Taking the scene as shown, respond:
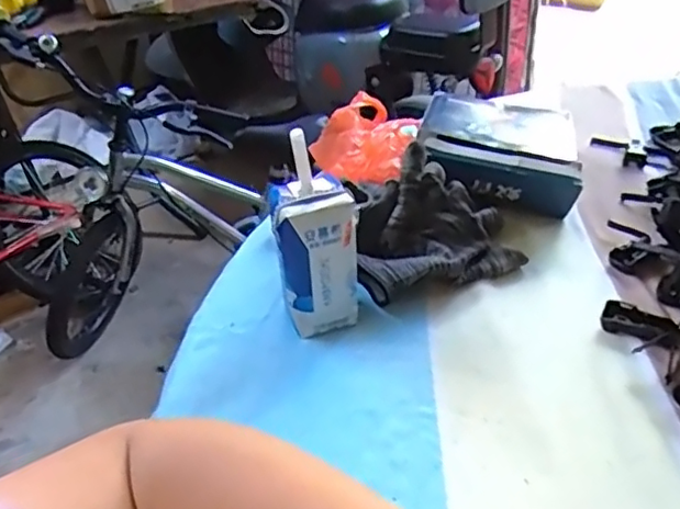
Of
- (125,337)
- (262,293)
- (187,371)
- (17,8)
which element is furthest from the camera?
(125,337)

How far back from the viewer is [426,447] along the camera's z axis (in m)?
0.377

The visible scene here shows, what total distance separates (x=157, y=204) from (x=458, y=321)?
1872mm

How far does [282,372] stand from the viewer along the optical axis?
16.98 inches

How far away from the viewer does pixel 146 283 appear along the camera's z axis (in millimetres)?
1991

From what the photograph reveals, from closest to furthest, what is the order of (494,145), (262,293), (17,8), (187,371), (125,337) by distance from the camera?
(187,371), (262,293), (494,145), (17,8), (125,337)

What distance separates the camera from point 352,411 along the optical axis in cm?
39.8

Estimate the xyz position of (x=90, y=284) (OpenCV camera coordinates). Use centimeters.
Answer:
(-66.1, 8.0, 169.9)

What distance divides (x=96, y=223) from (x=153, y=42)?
4.141ft

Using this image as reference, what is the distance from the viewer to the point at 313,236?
0.408m

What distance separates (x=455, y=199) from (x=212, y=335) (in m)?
0.215

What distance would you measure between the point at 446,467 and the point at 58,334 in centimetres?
152.2

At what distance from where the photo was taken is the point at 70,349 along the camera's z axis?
1692 mm

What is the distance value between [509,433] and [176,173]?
4.359 ft

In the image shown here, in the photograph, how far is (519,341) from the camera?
448mm

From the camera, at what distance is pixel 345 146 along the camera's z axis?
0.651 m

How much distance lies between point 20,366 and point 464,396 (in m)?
1.697

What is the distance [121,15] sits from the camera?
5.310ft

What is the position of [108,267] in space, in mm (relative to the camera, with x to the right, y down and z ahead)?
(-609, 33, 1684)

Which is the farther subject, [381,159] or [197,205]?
[197,205]

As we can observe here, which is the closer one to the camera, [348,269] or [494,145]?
[348,269]

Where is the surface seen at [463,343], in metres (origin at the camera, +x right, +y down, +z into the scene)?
(0.083, 0.061, 0.446)

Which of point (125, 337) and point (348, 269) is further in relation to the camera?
point (125, 337)
